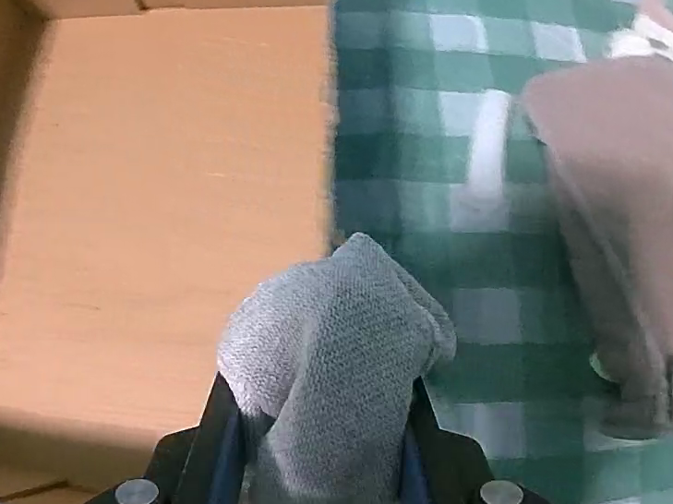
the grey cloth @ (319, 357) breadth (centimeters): 4.2
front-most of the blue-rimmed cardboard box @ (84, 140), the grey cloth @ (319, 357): grey cloth
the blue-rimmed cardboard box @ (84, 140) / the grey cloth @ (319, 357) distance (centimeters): 27.7
